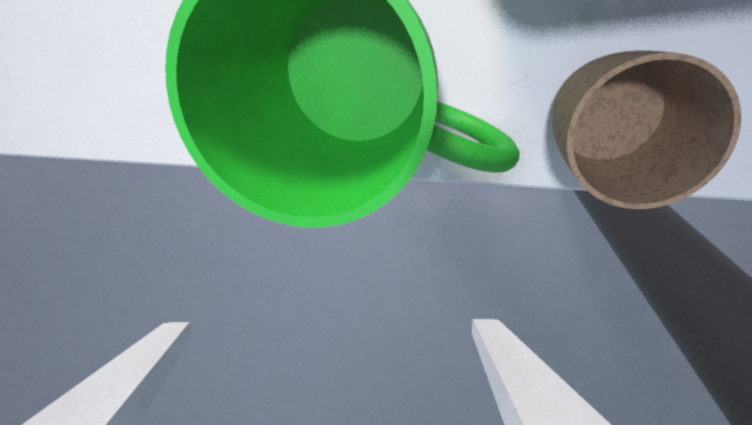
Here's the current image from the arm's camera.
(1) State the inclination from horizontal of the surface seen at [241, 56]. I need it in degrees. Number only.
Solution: 85
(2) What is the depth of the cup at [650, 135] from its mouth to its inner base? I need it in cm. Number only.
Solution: 5.4
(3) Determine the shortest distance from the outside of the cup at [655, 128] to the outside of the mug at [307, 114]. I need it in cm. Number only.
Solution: 1.8
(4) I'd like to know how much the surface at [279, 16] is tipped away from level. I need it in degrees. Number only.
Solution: 84
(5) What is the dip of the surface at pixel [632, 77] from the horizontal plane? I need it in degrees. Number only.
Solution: 0
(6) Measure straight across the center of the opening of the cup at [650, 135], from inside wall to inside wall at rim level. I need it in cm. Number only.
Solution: 5.6
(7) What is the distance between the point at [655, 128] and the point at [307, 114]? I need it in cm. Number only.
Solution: 17.9
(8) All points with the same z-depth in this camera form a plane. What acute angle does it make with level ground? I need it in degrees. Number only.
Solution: 25
